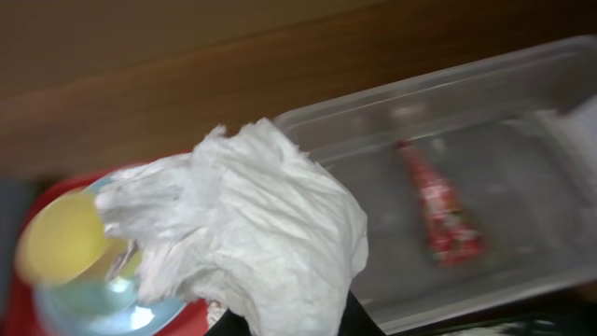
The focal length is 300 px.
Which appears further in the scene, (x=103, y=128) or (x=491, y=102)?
(x=103, y=128)

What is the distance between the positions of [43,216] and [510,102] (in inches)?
18.48

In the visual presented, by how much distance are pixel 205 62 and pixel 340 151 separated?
248 mm

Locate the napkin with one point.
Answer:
(252, 232)

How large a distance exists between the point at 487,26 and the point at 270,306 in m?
0.508

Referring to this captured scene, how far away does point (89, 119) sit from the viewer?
0.413m

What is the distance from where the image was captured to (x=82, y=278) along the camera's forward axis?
0.764ft

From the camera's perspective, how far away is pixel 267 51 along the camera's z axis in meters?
0.440

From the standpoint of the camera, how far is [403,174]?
33.4 cm

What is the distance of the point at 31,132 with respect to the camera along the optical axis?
412mm

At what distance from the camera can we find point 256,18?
17.20 inches

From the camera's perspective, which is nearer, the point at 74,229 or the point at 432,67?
the point at 74,229

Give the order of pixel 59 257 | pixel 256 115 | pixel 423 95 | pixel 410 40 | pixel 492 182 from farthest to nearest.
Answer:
pixel 410 40, pixel 256 115, pixel 492 182, pixel 423 95, pixel 59 257

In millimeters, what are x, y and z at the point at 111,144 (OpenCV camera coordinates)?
(-240, -30, 393)

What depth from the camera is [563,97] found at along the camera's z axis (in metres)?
0.303

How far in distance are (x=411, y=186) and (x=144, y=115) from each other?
13.89 inches

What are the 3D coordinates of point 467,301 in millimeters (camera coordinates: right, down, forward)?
(113, 88, 197)

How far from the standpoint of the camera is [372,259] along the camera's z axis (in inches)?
11.80
